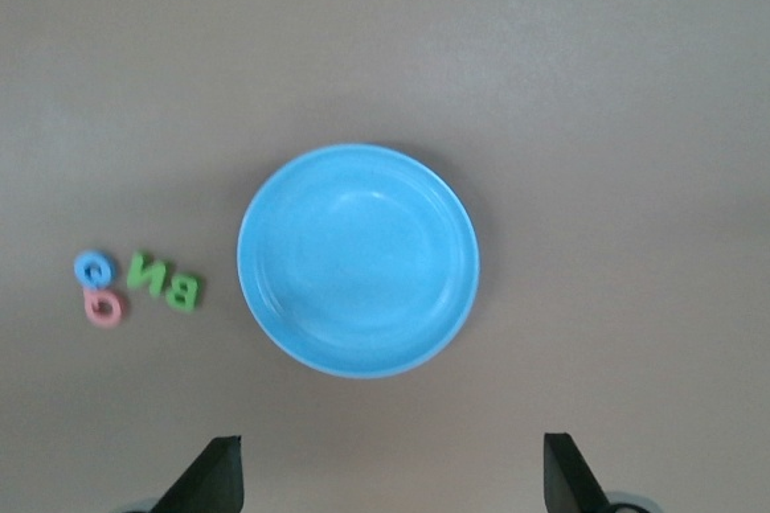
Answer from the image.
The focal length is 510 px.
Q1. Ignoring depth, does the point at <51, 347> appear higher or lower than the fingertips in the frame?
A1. In the frame, the point at <51, 347> appears higher than the fingertips.

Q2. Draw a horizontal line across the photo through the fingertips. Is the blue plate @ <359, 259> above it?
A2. Yes.

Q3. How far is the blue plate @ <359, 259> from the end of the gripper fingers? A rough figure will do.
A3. Estimated at 286mm.

